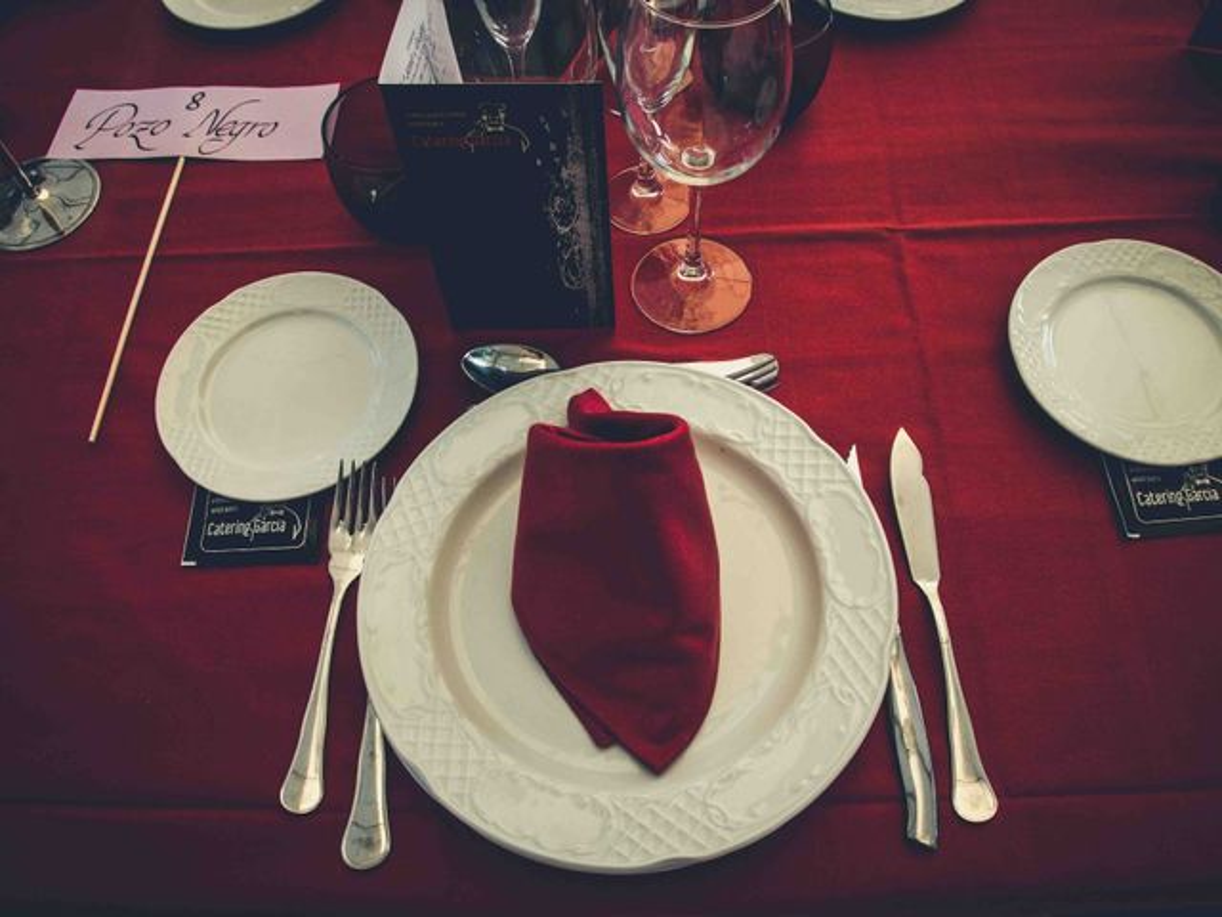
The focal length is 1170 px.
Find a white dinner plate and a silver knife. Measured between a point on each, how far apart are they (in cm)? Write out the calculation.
White dinner plate: at (518, 711), depth ≈ 61.1 cm
Silver knife: at (909, 732), depth ≈ 60.9 cm
Gap in the image plane ≈ 20.4 cm
Depth gap = 61.1 − 60.9 = 0.2 cm
Distance = √(gap in the image plane² + depth gap²) = √(20.4² + 0.2²) = 20.4 cm
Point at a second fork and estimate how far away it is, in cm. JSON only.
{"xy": [342, 577], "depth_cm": 66.9}
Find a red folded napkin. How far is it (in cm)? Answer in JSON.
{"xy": [619, 574], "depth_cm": 61.0}
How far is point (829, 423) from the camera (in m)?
0.72
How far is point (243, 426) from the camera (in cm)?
72.5
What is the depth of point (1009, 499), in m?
0.69
